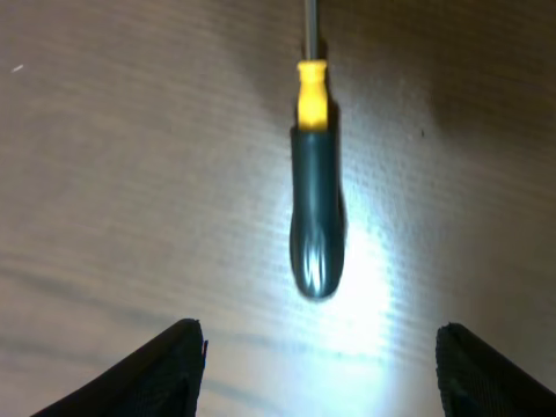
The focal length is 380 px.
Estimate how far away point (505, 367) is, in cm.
6.9
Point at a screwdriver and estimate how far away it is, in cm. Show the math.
Position in the image: (317, 221)
Endpoints: (317, 30), (317, 298)
Size in the image = 298 - 30 = 268 px
Actual size ≈ 11.0 cm
Depth = focal length * actual size / size in the image = 380 * 11.0 / 268 = 15.6 cm
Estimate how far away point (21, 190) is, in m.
0.178
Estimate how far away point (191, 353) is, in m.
0.087
